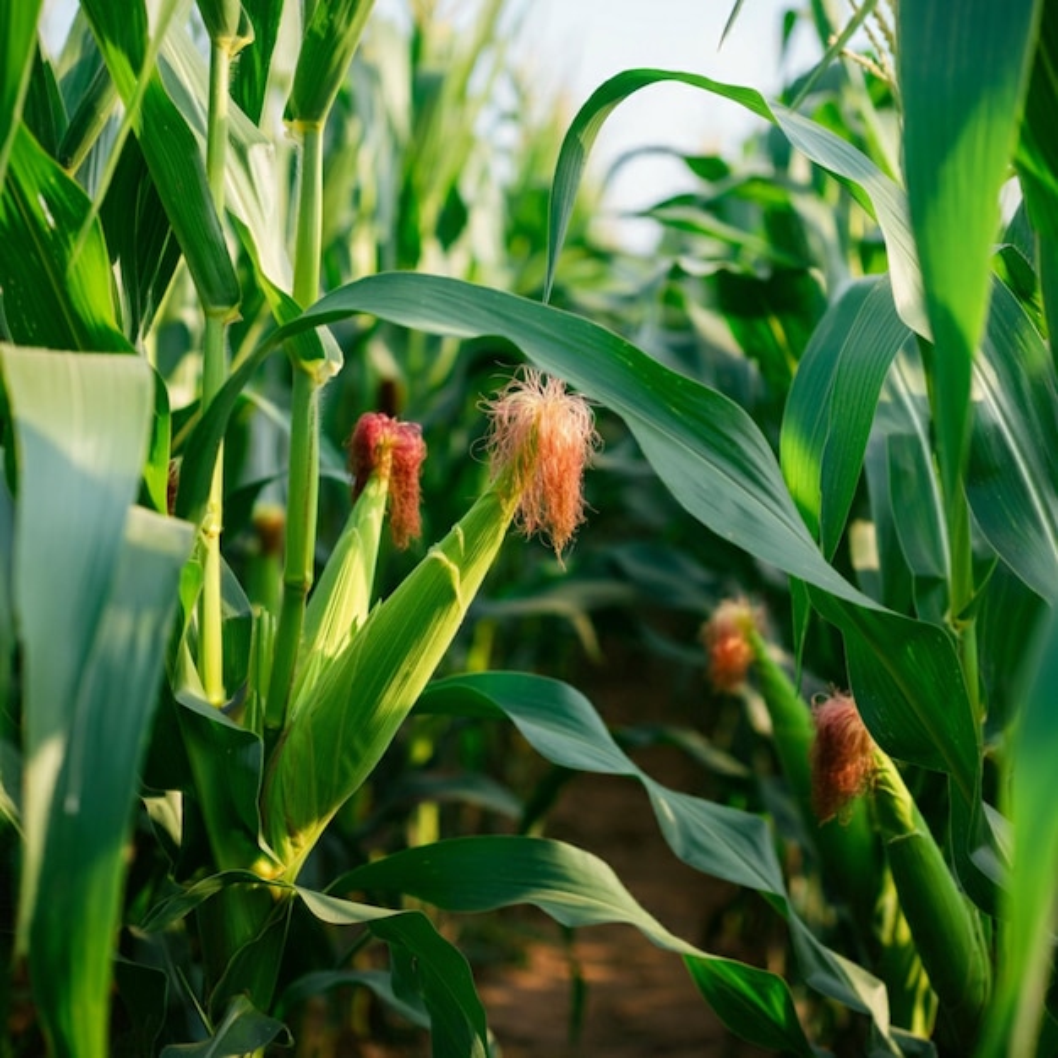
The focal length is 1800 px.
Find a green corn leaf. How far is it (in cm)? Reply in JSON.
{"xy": [700, 482], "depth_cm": 92.4}
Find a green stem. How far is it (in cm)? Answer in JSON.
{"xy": [210, 391], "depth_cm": 101.0}
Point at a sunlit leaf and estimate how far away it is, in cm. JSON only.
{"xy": [578, 905], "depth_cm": 105.8}
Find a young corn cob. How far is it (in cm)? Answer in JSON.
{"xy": [419, 614], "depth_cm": 99.6}
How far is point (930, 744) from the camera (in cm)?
103.9
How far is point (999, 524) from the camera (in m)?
1.00
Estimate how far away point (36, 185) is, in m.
0.90
